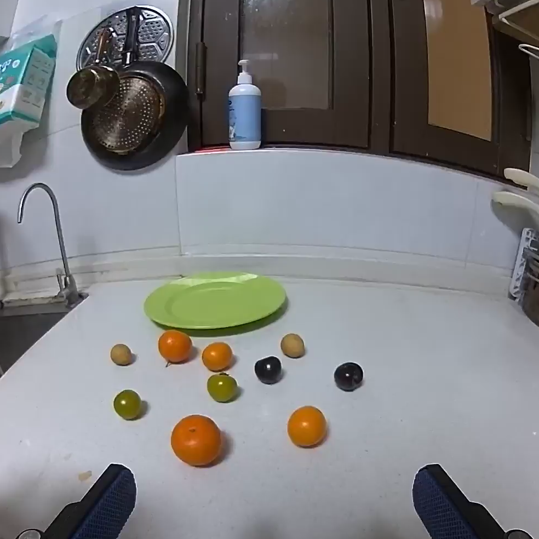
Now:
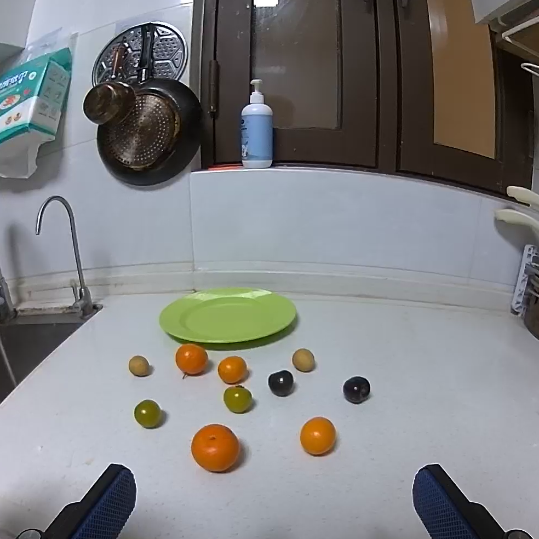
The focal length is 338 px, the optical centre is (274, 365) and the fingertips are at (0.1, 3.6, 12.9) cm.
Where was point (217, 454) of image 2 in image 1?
[198, 447]
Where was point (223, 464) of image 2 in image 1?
[205, 457]
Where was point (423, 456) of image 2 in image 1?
[421, 447]
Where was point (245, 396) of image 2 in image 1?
[230, 385]
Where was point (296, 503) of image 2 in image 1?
[284, 499]
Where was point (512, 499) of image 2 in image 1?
[513, 491]
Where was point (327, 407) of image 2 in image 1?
[317, 395]
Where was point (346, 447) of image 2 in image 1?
[338, 438]
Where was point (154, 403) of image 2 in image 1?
[134, 394]
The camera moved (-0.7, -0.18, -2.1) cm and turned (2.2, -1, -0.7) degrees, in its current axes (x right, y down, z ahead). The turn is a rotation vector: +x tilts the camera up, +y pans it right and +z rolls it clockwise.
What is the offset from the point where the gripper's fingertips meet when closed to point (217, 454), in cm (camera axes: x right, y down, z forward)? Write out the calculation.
In image 1: (198, 447)
Lens distortion: small
Without the rotation = (198, 447) rotated by (-2.2, 1, 0.7) degrees = (202, 460)
Disparity in x = 202 - 217 = -15 px
Pixels from centre = 202 - 274 = -72 px
Depth = (focal length · move right - pixels from centre · move ahead) / disparity = (338 · (-0.7) - (-72) · (-2.1)) / (-15) = (-236.6 - 151.2) / (-15) = -387.8 / (-15) = 25.9 cm
Right of the camera ≈ -4.5 cm
Down from the camera ≈ 7.0 cm
Offset = (right, down, depth) - fingertips = (-4.5, 7.0, 25.9) - (0.1, 3.6, 12.9) = (-4.6, 3.4, 13.0) cm
Is that point where the fingertips would close? no
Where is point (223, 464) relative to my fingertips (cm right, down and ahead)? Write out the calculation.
In image 1: (205, 457)
Lens distortion: too large to triangulate
Depth ≈ 26.3 cm
Right of the camera ≈ -4.1 cm
Down from the camera ≈ 8.0 cm
Offset = (right, down, depth) - fingertips = (-4.1, 8.0, 26.3) - (0.1, 3.6, 12.9) = (-4.2, 4.4, 13.4) cm
Is that point where the fingertips would close? no
